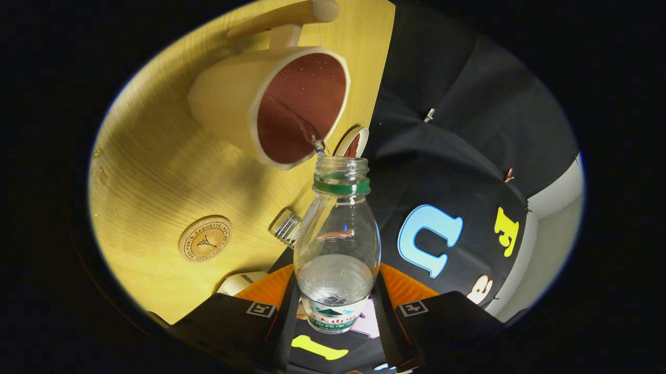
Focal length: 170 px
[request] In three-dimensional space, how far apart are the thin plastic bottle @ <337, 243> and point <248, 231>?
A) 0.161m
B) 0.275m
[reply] B) 0.275m
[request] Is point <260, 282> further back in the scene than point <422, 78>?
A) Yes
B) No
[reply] B) No
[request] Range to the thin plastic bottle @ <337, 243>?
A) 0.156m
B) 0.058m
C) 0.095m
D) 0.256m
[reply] C) 0.095m
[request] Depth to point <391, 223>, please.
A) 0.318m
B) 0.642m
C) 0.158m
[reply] B) 0.642m
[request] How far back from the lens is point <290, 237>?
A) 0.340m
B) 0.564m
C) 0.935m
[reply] A) 0.340m
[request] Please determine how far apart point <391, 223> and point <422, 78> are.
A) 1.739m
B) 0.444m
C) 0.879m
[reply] C) 0.879m
